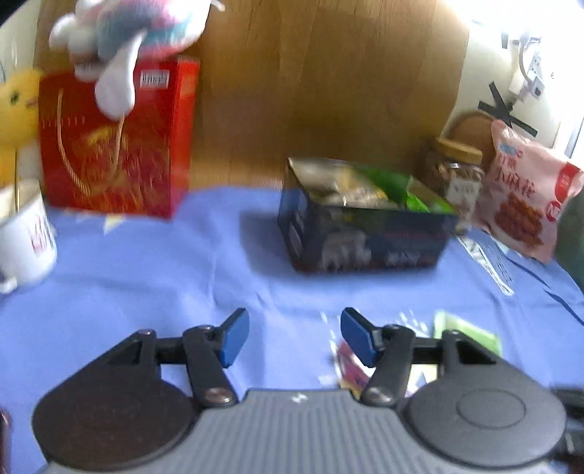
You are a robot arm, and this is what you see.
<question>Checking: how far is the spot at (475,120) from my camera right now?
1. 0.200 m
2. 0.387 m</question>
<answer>2.</answer>
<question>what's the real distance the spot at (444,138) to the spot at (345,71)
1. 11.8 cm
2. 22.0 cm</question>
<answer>2.</answer>
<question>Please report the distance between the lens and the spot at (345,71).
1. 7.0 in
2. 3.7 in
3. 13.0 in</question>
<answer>3.</answer>
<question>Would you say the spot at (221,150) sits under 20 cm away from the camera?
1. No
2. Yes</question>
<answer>1.</answer>
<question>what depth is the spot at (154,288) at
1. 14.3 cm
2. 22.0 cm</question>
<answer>2.</answer>
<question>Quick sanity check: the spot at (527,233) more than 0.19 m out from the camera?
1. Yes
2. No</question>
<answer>1.</answer>
